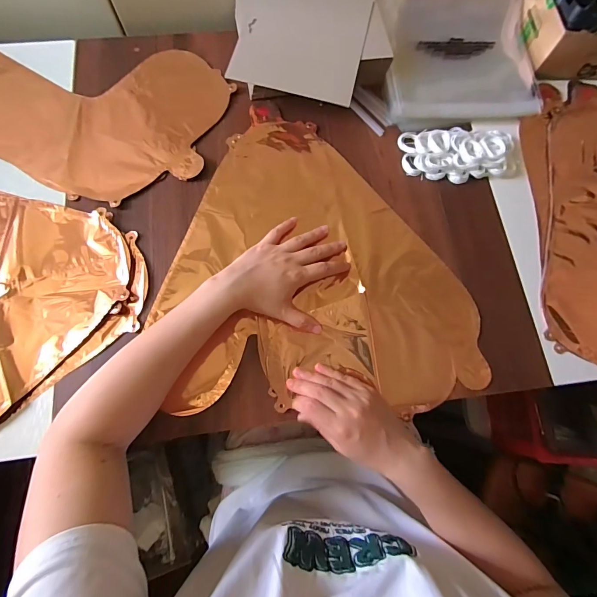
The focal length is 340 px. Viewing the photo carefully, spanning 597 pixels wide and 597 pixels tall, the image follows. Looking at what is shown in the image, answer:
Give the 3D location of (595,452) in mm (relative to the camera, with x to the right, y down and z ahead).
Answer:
(575, 298, 667)

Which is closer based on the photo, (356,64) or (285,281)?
(285,281)

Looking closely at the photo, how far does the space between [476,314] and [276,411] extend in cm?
26.4

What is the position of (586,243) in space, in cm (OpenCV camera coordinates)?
(37.5, -7.2, 44.5)

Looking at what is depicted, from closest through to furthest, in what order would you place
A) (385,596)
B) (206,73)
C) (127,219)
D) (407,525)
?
(385,596), (407,525), (127,219), (206,73)

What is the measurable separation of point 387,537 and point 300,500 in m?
0.147

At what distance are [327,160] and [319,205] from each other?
6.9cm

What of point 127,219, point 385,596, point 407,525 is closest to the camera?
point 385,596

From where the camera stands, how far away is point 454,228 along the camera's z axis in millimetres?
441

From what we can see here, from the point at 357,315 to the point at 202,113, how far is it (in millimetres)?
349

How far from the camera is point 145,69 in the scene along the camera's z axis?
1.610 feet

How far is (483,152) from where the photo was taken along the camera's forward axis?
45.3 centimetres

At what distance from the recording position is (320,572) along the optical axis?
27.7 centimetres

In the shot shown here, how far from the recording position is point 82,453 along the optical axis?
0.290m

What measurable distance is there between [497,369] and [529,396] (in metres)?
0.373

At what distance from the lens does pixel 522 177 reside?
47.0cm

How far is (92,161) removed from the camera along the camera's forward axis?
1.448ft

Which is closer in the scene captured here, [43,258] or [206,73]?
[43,258]

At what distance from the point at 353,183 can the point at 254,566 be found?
41.8 centimetres

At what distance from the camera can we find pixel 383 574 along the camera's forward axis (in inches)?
10.61

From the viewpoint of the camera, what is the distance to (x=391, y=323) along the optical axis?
0.406 meters

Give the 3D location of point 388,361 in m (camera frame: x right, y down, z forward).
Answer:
(0.103, 0.072, 0.395)

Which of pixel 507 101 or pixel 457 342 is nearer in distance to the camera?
pixel 457 342
